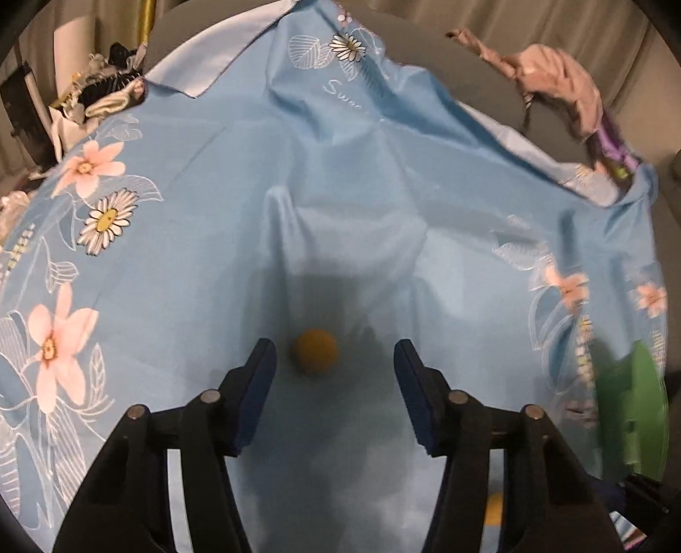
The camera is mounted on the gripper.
which farther the spot at pixel (539, 284) vs the spot at pixel (284, 402):
The spot at pixel (539, 284).
which farther the spot at pixel (527, 210) vs the spot at pixel (213, 270):
The spot at pixel (527, 210).
which farther the spot at pixel (416, 317) vs the spot at pixel (359, 154):
The spot at pixel (359, 154).
the spot at pixel (406, 180) depth estimate:
221 mm.
the spot at pixel (539, 284) distance from the spot at pixel (359, 154):
227 mm.
